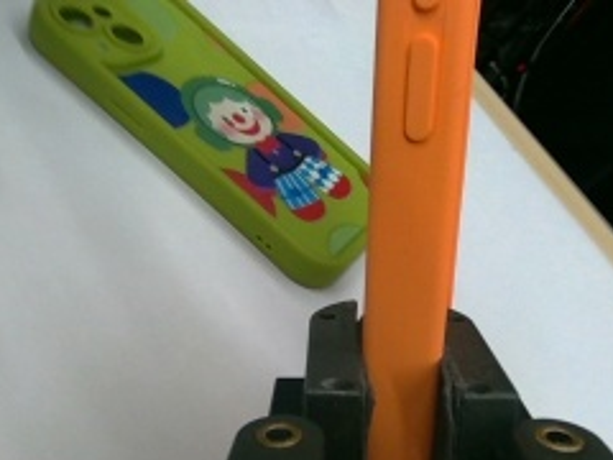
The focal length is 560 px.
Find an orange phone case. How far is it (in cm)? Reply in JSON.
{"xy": [427, 29], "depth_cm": 6.9}
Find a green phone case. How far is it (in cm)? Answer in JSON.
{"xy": [139, 49], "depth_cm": 21.4}
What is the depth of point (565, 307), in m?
0.29
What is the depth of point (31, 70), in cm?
19.8
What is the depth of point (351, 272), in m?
0.22
